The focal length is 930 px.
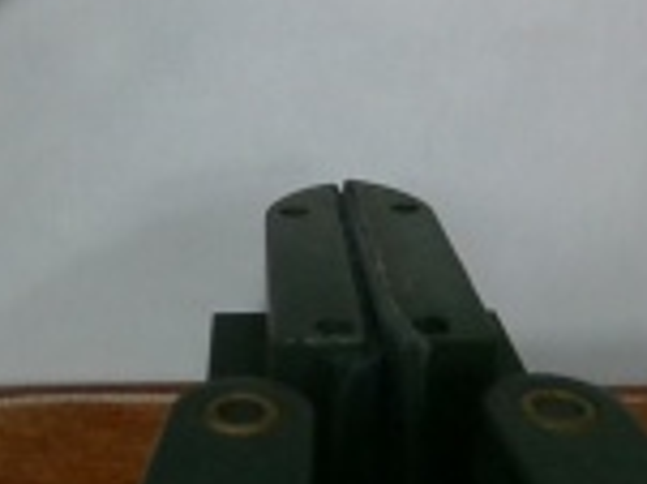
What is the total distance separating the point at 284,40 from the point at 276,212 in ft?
0.112

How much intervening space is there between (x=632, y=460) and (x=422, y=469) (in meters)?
0.017

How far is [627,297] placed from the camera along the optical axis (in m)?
0.118

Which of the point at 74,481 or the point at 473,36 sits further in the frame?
the point at 473,36

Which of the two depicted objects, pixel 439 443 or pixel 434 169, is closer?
pixel 439 443

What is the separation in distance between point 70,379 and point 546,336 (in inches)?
2.28

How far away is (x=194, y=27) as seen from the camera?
11.8cm

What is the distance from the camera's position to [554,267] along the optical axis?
118mm

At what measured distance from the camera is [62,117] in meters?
0.115

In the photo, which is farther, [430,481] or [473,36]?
[473,36]

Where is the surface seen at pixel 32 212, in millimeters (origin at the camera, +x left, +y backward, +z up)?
(36, -113, 4)

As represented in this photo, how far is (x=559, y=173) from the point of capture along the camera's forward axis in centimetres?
12.0

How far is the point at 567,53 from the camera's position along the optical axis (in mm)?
122

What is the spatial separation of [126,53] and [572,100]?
58mm

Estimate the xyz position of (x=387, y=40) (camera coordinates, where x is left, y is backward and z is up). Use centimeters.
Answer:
(-0.8, -12.0, 2.6)

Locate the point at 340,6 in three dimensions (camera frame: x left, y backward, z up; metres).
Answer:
(-0.002, -0.120, 0.031)

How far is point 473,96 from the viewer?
12.0cm

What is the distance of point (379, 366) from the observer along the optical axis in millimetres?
75

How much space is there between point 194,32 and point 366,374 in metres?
0.061

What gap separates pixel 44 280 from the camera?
0.366 feet
